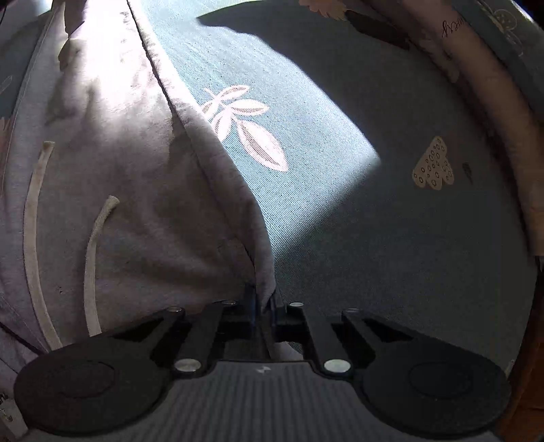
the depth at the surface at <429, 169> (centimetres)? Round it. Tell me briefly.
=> 31 cm or so.
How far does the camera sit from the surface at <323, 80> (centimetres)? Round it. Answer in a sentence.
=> The camera is 29 cm from the surface at <323, 80>.
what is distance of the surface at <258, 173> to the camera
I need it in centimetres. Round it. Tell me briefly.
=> Roughly 24 cm.
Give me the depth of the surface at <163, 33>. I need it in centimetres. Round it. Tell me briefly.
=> About 25 cm.
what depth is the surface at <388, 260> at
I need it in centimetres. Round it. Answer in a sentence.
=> That's 26 cm.
